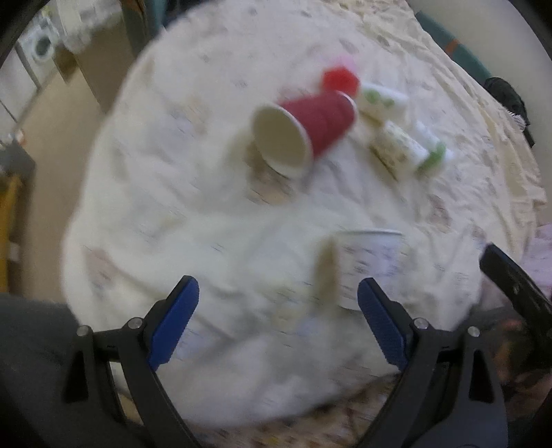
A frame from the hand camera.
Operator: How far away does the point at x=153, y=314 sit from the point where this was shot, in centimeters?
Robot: 7.4 cm
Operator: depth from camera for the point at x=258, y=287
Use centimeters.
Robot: 17.7 cm
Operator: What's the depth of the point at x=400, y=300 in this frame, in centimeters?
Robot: 21.6 cm
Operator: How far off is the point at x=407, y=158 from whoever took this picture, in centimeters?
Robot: 23.5 cm
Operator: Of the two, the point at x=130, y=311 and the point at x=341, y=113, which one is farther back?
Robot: the point at x=341, y=113
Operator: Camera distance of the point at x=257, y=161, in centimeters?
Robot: 24.1 cm
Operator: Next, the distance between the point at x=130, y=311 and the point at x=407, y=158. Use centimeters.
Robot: 34.9 cm
